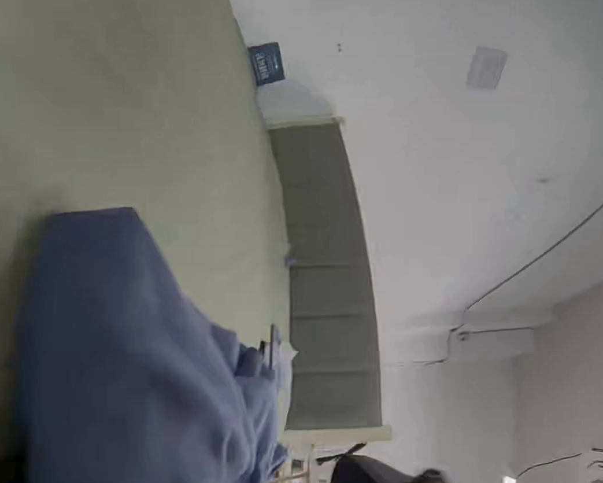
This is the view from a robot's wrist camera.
> Please compare the surface at x=367, y=358 and the surface at x=371, y=183 and say which is nearer to the camera.
The surface at x=367, y=358.
> Tell me how far it is between the surface at x=407, y=154 and the surface at x=269, y=44. Answer in centimetres.
~88.6 cm.
> Which of the surface at x=341, y=46 and the surface at x=404, y=147 is the camera farther from?
The surface at x=404, y=147.
> Estimate how far from the lens the surface at x=256, y=150 is. Answer in centimetres.
~79.6 cm.
> For this image, determine the depth of the surface at x=407, y=154. Answer in centimetres.
~164.5 cm.
